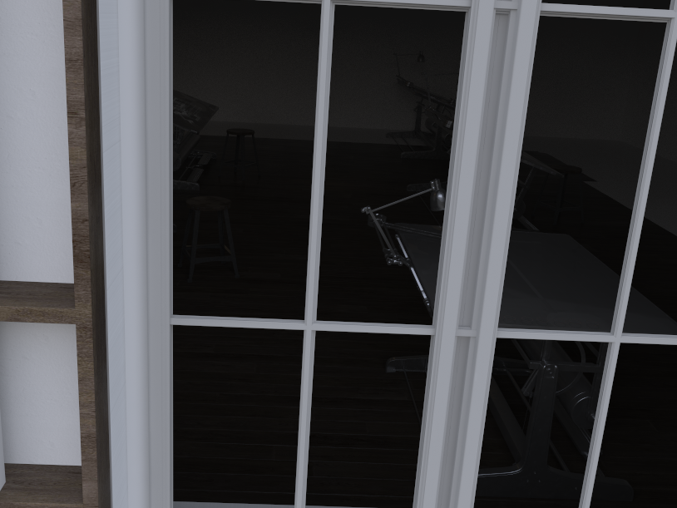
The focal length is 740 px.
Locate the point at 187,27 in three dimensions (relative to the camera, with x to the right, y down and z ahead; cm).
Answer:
(-245, -368, 1178)

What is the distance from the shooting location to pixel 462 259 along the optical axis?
58.1 inches

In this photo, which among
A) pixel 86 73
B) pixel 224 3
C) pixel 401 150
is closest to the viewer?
pixel 86 73

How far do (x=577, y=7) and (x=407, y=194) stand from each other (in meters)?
6.54

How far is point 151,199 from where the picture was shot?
1.40 metres

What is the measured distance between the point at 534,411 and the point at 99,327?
1952 millimetres

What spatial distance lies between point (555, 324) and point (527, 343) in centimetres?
89

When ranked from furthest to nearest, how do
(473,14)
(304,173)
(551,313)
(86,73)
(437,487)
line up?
(304,173) → (551,313) → (437,487) → (473,14) → (86,73)

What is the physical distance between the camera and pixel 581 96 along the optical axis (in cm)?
1251

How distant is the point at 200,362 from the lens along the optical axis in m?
3.89

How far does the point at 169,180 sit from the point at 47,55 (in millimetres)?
316

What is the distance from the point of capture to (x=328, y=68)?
137cm

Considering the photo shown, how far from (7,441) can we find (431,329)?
0.93 m

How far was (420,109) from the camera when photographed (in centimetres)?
1153

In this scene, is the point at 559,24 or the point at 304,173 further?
the point at 559,24

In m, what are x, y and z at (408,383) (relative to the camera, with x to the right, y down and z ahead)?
(0.36, 0.66, 3.79)

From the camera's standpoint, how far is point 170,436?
1.60m

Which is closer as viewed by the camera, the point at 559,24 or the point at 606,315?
the point at 606,315

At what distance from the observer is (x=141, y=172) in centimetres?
137

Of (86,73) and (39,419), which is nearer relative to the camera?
(86,73)

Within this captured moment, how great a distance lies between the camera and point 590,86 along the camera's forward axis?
40.9ft

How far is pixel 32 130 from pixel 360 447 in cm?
226

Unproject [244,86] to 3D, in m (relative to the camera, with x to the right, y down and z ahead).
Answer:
(-1.56, -2.78, 12.13)
